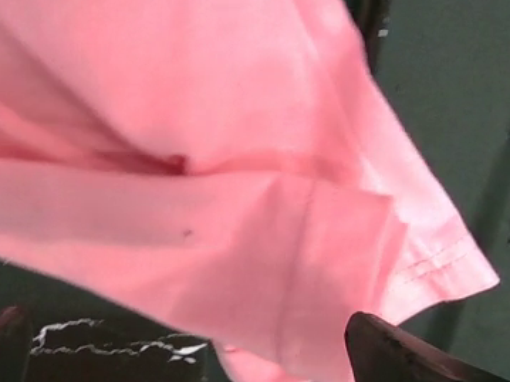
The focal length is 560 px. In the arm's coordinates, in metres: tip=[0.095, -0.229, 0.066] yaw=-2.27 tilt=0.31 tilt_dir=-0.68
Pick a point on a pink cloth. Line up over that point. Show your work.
Pink cloth: at (120, 100)
Going straight down, the gripper lands at: (191, 250)
Error right in the picture ≈ -0.021 m
Error up in the picture ≈ 0.047 m
Picture right, in the arm's axes = (cos(yaw), sin(yaw)) = (cos(-2.27), sin(-2.27)) = (-0.644, -0.765)
Picture up, in the arm's axes = (-sin(yaw), cos(yaw)) = (0.765, -0.644)
Move = error right * picture right + error up * picture up = -0.021 * (-0.644, -0.765) + 0.047 * (0.765, -0.644) = (0.049, -0.014) m
Goal = tip + move = (0.095, -0.229) + (0.049, -0.014) = (0.144, -0.243) m
Length of the move = sqrt(0.049^2 + (-0.014)^2) = 0.051 m
Lined up before moving (within 0.02 m)? 0.051 >= 0.02, so no
